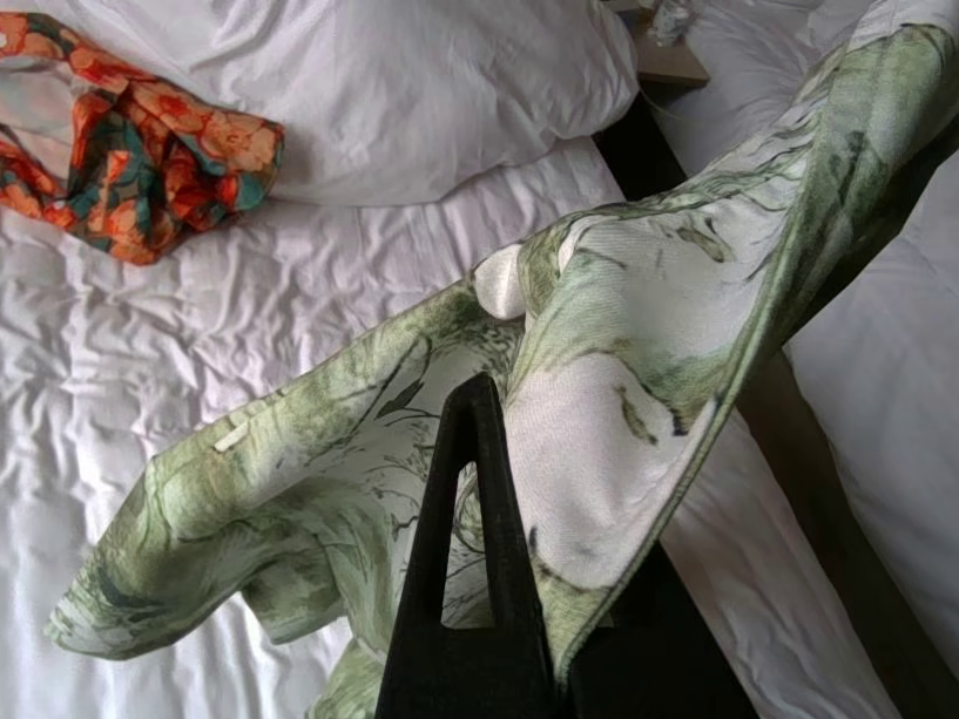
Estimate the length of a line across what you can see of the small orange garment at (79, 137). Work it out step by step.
True size ≈ 20.6 cm
Edges: (41, 218), (116, 59)
Size in pixels = √((116 − 41)² + (218 − 59)²) = 176 px
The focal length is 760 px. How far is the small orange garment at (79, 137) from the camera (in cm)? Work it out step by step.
Depth = focal length × true size ÷ size in pixels = 760 × 20.6 ÷ 176 = 89.0 cm
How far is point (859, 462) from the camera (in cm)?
139.1
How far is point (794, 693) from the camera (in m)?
0.784
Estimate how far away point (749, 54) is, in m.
1.704
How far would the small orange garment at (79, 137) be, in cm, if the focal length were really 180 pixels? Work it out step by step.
Depth = focal length × true size ÷ size in pixels = 180 × 20.6 ÷ 176 = 21.1 cm
